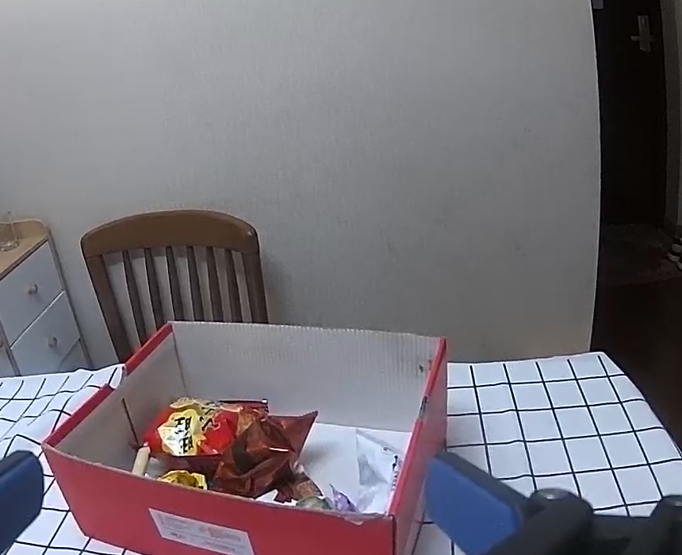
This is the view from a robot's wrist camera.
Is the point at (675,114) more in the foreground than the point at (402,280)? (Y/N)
N
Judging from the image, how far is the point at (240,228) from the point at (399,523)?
0.89 meters
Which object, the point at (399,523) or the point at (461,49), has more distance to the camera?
the point at (461,49)
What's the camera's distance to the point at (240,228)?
1.16 meters
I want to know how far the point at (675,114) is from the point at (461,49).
2.12 meters
